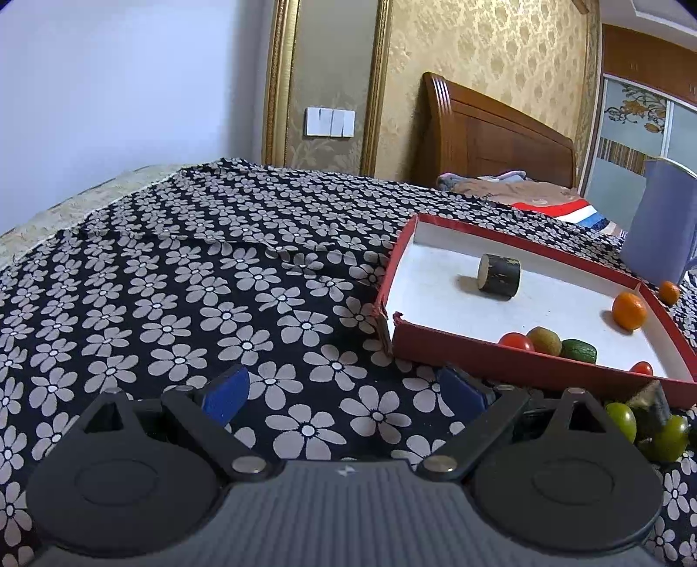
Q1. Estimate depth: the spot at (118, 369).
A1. The depth is 15.7 centimeters.

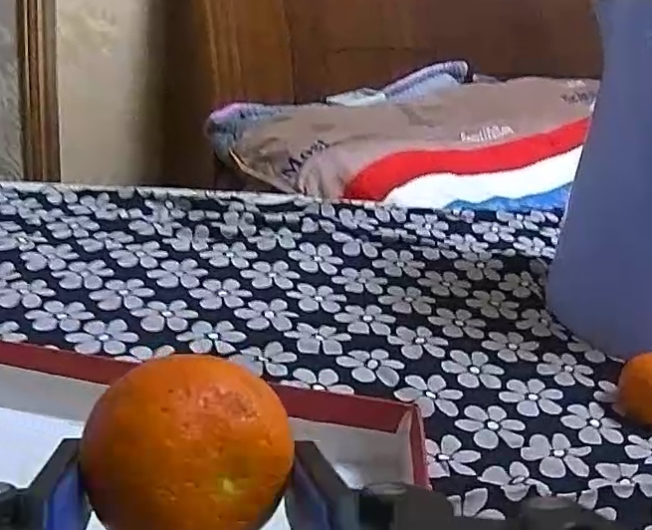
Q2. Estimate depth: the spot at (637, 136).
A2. The depth is 43.6 centimeters.

